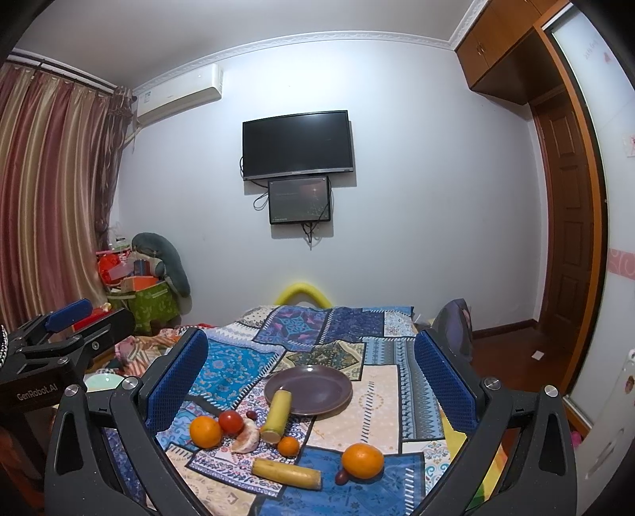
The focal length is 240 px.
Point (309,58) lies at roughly 1.4 meters from the camera.
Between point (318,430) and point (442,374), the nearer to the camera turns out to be point (442,374).
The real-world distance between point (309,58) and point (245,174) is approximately 1.1 meters.
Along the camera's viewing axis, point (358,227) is 1.6 meters out.
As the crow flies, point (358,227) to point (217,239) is 1.0 meters.
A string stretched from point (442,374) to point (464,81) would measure 2.3 meters.
